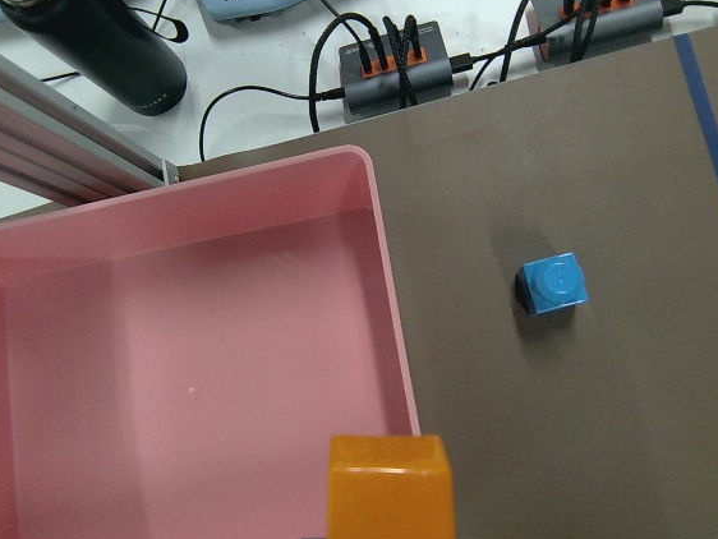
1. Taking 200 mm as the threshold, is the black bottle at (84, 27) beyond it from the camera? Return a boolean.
true
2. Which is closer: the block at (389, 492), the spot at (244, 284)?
block at (389, 492)
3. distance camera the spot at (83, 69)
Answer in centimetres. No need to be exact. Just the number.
48
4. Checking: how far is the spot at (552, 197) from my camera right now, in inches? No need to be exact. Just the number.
16
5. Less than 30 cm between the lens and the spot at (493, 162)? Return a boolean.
false
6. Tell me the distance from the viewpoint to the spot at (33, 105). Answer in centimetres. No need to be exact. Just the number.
30
